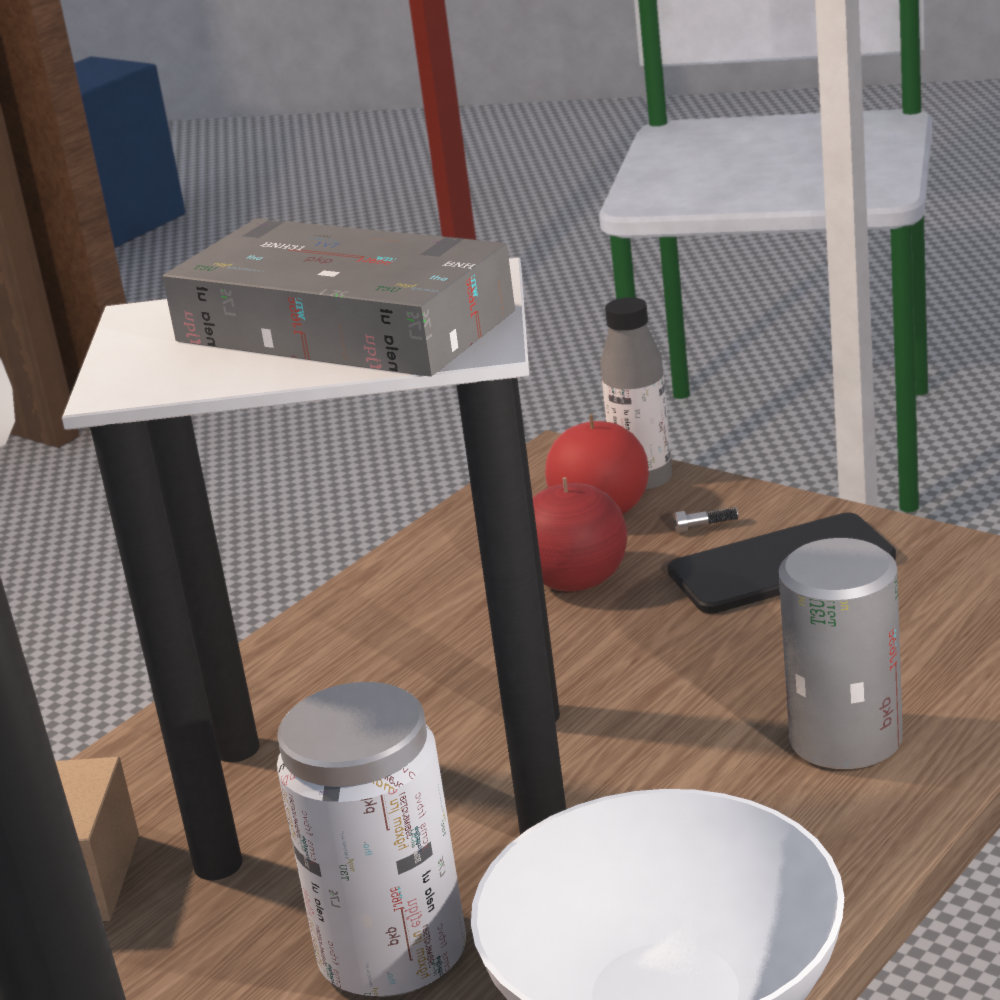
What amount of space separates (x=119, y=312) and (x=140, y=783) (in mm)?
302

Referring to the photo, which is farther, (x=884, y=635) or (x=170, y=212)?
(x=170, y=212)

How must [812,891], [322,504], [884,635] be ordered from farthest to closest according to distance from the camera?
[322,504]
[884,635]
[812,891]

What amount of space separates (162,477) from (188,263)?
0.146m

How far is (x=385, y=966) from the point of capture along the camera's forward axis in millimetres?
1057

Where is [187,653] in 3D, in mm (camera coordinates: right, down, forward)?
(-168, 83, 1114)

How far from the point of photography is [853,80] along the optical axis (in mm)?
2492

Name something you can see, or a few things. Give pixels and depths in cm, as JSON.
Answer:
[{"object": "box", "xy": [342, 295], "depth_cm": 103.5}, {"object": "bolt", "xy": [703, 518], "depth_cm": 146.2}]

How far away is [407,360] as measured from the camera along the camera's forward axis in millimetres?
1032

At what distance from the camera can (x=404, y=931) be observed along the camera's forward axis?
1.050 m

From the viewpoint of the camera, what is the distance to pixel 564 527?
1.373m

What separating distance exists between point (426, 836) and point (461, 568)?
1.445ft

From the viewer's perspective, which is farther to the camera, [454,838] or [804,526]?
[804,526]

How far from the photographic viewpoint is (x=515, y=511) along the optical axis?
3.523ft

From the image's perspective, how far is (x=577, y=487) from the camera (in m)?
1.399

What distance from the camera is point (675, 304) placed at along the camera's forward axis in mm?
3285

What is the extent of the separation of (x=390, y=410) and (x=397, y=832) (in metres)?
2.457

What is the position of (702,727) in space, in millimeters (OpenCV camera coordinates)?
(123, 138, 1254)
